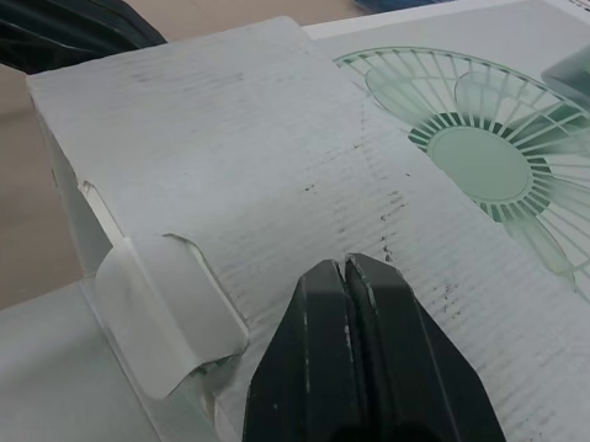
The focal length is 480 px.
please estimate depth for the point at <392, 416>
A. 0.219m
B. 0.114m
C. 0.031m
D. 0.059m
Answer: D.
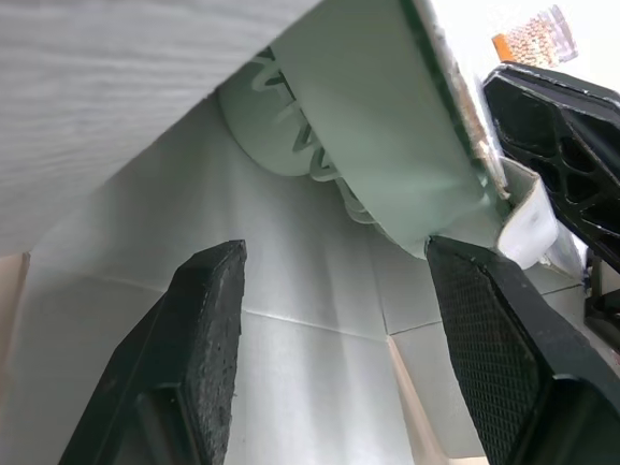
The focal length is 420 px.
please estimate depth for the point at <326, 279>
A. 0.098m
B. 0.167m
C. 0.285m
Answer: B.
